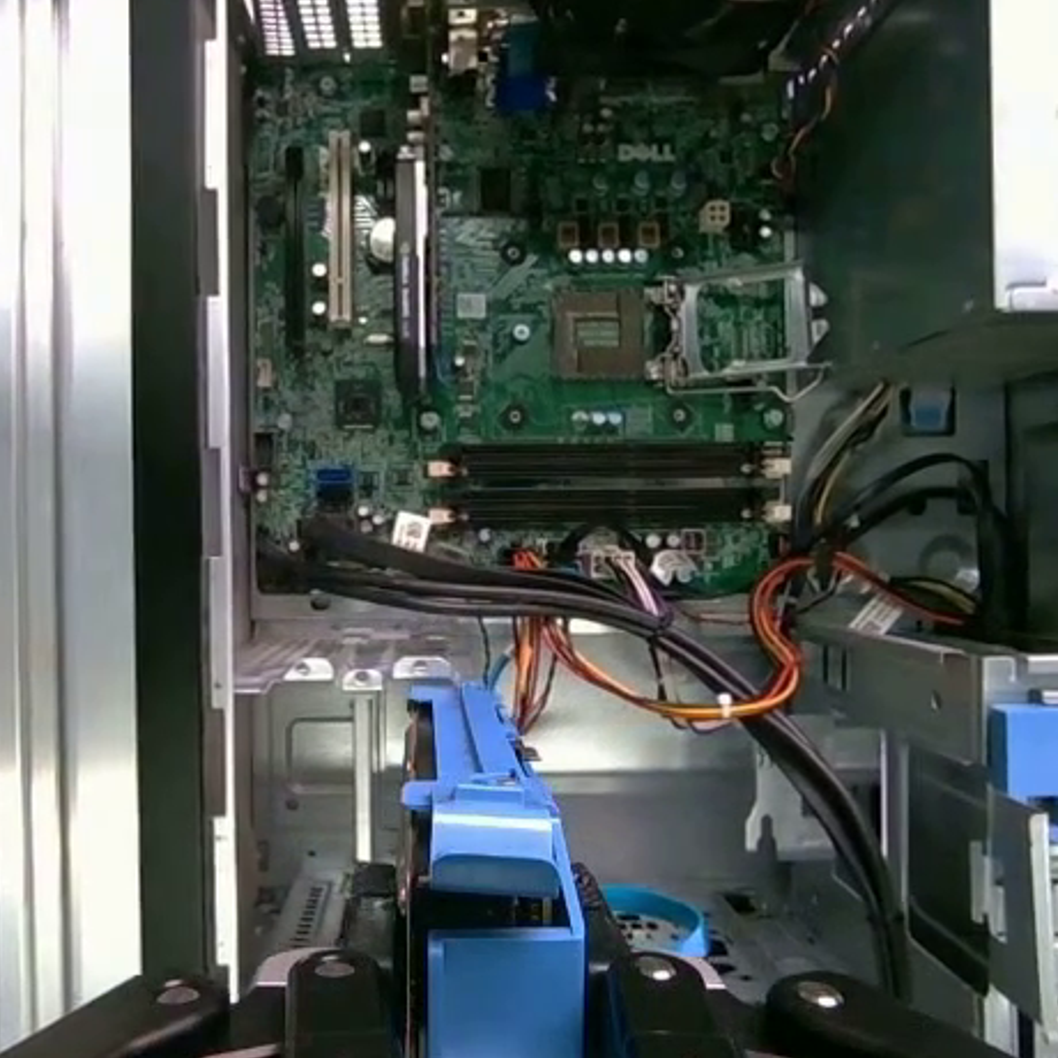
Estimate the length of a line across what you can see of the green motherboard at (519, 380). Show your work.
True span ≈ 19.9 cm
Endpoints: (518, 112), (521, 544)
Span in the image = √((521 − 518)² + (544 − 112)²) = 432 px
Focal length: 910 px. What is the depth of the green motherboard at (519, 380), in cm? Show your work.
Distance from the camera = focal length × true span / span in the image = 910 × 19.9 / 432 = 41.9 cm
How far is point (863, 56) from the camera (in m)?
0.354
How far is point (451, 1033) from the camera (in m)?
0.119
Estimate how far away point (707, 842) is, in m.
0.432
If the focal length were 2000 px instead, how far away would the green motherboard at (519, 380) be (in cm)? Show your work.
Distance from the camera = focal length × true span / span in the image = 2000 × 19.9 / 432 = 92.1 cm
